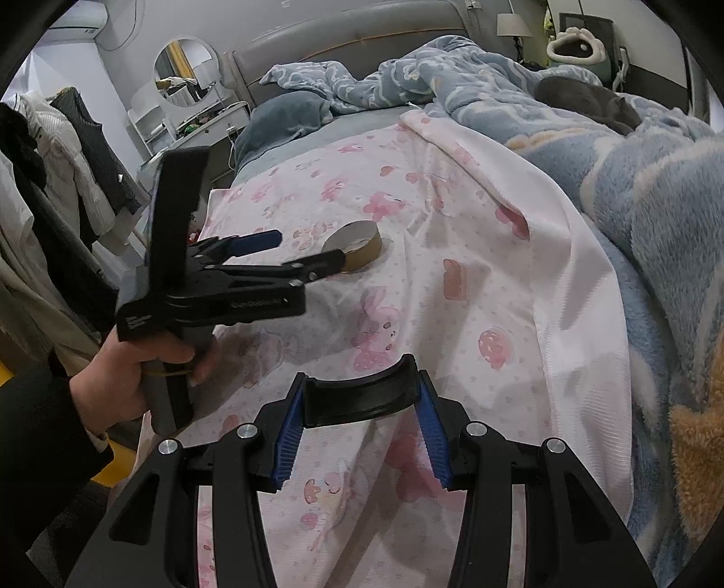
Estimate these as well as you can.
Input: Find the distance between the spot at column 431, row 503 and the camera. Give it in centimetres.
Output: 11.4
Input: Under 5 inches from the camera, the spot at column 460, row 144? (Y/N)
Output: N
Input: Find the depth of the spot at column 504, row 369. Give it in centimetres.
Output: 14.6
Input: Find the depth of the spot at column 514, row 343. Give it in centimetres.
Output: 15.4
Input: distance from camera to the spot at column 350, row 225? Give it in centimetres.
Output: 25.6
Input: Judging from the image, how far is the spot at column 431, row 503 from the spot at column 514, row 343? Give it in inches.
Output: 4.2
